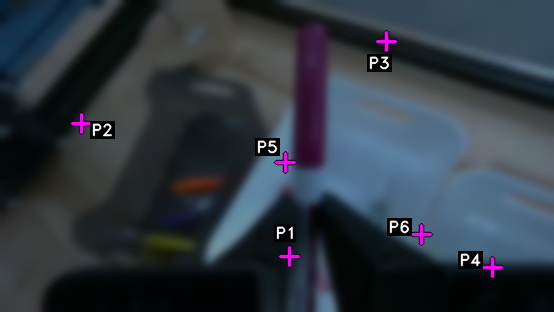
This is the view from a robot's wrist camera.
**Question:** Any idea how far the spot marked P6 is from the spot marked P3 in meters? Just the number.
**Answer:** 0.22

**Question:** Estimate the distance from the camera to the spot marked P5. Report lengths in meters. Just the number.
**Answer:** 0.28

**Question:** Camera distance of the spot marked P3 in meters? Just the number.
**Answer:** 0.32

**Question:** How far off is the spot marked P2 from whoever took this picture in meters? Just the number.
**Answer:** 0.43

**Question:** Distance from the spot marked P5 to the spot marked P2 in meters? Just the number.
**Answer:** 0.35

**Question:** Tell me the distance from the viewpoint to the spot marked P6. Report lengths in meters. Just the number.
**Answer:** 0.24

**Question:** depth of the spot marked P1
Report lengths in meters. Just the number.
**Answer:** 0.08

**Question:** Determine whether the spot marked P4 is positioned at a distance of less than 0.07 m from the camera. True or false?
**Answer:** True

